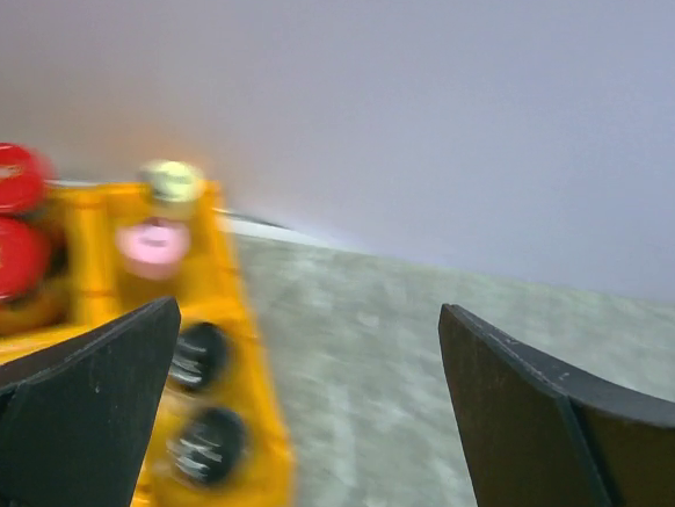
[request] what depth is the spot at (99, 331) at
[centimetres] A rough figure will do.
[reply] 11
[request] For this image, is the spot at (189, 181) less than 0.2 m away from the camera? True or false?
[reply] False
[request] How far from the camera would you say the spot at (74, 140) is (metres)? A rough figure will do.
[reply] 0.44
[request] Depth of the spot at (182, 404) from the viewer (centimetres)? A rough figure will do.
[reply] 35
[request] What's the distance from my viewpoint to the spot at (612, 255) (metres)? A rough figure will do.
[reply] 0.61
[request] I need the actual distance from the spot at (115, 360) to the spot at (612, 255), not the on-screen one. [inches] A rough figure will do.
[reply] 26
